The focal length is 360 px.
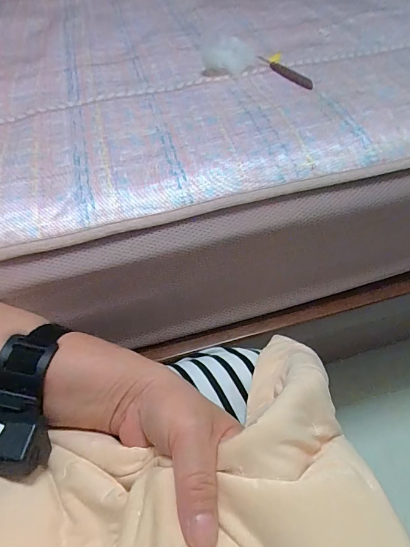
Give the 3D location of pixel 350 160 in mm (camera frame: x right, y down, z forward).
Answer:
(160, -125, 392)

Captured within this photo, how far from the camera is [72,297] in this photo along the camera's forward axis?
1.203 ft

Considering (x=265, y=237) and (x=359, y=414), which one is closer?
(x=265, y=237)

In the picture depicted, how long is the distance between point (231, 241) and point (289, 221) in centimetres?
6.7

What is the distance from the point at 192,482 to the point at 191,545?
29 mm

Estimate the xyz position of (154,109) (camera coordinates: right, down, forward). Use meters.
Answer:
(-0.065, -0.209, 0.457)

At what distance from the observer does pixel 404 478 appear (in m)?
0.642

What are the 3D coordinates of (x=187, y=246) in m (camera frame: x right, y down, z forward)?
(-0.018, -0.027, 0.365)

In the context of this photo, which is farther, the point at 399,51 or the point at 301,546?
the point at 399,51

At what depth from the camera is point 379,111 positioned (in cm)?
43.5

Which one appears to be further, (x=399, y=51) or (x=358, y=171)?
(x=399, y=51)

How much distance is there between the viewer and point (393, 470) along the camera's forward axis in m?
0.648

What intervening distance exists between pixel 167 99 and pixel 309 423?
42.6cm

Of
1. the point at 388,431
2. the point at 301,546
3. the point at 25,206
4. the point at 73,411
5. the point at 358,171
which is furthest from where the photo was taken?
the point at 388,431

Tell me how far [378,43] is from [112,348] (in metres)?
0.632

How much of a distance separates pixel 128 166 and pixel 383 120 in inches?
12.01

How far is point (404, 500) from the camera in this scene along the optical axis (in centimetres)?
62.3

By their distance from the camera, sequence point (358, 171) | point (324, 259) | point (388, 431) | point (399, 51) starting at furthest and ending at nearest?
point (388, 431)
point (399, 51)
point (324, 259)
point (358, 171)

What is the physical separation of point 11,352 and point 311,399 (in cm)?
21.3

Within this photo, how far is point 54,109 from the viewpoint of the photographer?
1.528 feet

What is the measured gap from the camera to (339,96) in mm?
461

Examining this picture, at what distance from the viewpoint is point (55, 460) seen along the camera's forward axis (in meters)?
0.248

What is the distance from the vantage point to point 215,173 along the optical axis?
372mm
